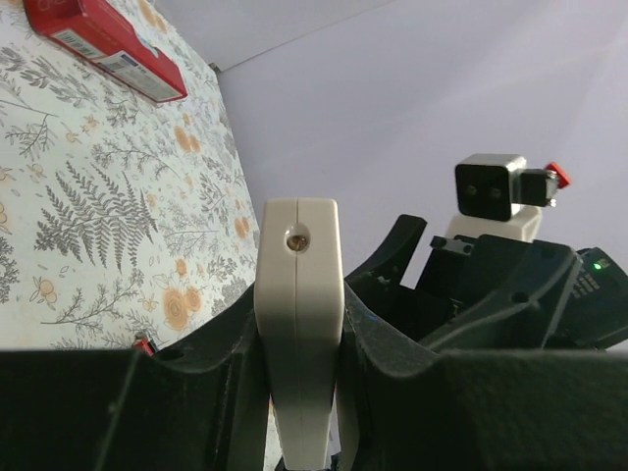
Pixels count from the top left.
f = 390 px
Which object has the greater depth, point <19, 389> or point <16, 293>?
point <16, 293>
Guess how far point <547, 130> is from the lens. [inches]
approx. 28.3 in
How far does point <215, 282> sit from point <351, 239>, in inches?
approx. 14.0 in
